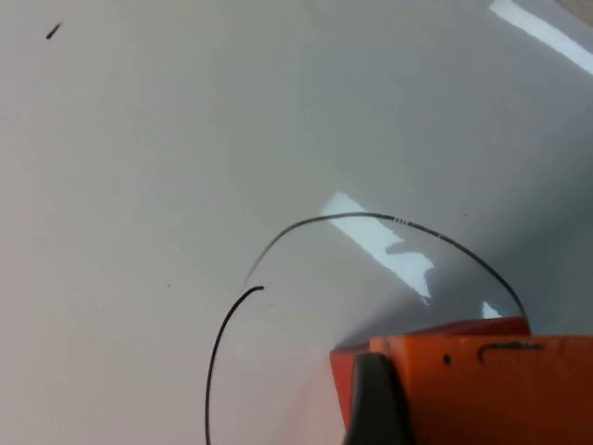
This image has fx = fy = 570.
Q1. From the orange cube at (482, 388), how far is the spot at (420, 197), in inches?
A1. It comes to 5.0 in.

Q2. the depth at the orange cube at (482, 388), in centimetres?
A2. It's 10.4 cm away.

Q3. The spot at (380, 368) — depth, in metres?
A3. Its depth is about 0.107 m.

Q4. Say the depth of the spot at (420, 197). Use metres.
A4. Close to 0.222 m.

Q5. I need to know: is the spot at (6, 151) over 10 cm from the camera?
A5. Yes.

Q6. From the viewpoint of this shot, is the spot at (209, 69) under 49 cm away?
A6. Yes.

